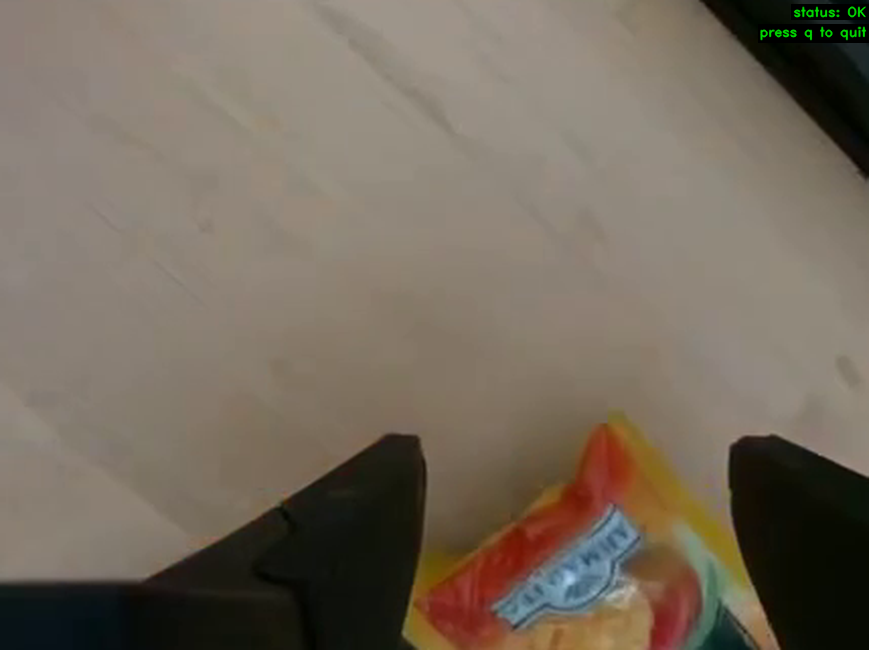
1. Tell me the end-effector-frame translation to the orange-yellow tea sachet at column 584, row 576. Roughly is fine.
Right: 0 cm, down: 3 cm, forward: 0 cm
